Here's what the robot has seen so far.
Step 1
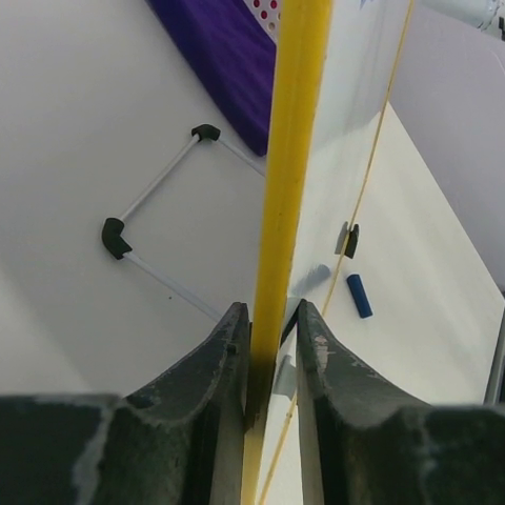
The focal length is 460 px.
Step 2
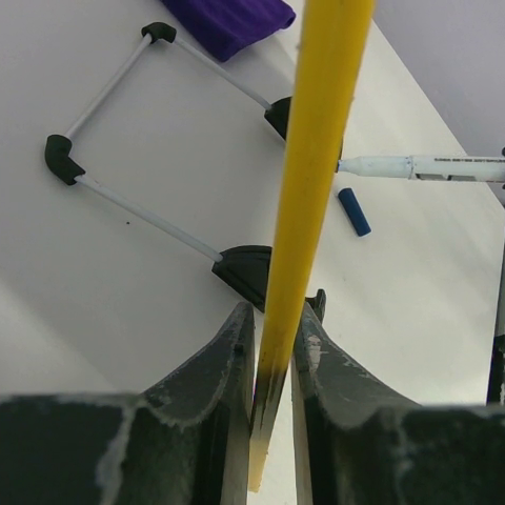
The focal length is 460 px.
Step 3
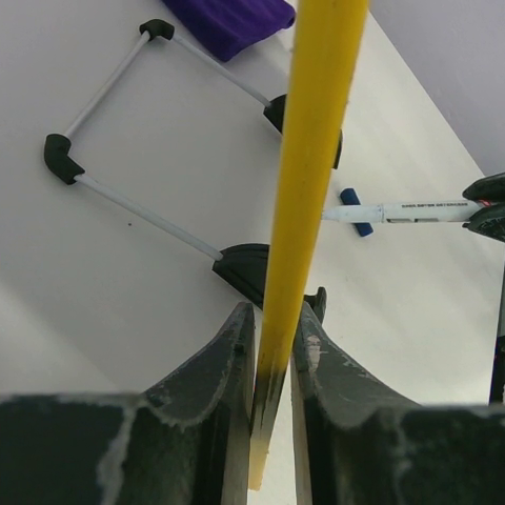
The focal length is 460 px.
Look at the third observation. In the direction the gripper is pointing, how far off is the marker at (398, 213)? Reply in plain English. The forward distance from the fingertips along the tool axis to the marker at (398, 213) is 2.8 inches.
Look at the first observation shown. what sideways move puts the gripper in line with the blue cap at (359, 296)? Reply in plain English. Lining my fingers up with the blue cap at (359, 296) takes a sideways move of 3.1 inches to the right.
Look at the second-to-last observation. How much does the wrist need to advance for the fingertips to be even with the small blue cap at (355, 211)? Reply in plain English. Along where the gripper points, the separation between its tips and the small blue cap at (355, 211) is 7.5 inches.
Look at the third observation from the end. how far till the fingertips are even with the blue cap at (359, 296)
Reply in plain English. For the fingertips to be even with the blue cap at (359, 296), the arm must advance 6.3 inches.
